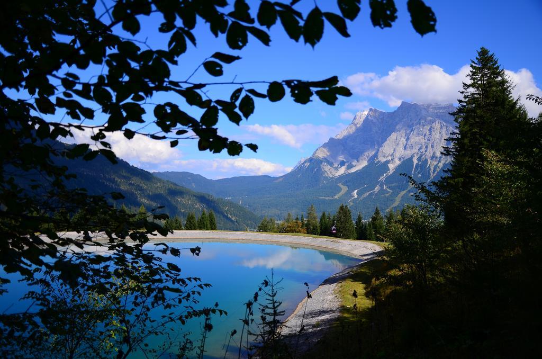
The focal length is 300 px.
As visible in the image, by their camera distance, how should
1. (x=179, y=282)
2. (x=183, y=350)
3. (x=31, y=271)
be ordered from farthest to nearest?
(x=183, y=350) > (x=179, y=282) > (x=31, y=271)

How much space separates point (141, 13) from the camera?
61.8 inches

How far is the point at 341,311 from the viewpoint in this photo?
1684 centimetres

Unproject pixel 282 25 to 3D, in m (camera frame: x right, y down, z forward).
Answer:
(0.05, -0.70, 1.38)

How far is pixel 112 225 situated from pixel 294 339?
481 inches

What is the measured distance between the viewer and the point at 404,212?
1288 centimetres

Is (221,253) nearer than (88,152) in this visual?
No

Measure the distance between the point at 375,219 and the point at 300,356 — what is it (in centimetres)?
7185

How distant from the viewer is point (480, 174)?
63.9 ft

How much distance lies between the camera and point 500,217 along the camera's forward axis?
10719 mm

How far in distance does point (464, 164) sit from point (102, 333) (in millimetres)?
23518

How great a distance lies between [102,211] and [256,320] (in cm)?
1393

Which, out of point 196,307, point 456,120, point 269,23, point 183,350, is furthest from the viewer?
point 456,120

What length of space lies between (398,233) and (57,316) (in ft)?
41.8

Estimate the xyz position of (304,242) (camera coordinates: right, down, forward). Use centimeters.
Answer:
(697, 1301, 6316)

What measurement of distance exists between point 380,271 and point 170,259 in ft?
74.9

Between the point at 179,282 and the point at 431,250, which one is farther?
the point at 431,250

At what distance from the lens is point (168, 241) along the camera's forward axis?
56.6 meters

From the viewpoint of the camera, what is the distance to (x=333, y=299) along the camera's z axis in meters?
19.9

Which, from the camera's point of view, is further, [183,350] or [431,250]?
[431,250]

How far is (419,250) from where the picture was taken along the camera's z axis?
34.3 feet

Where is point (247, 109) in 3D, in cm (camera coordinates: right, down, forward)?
(-13, -40, 172)

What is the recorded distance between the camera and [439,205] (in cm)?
1034
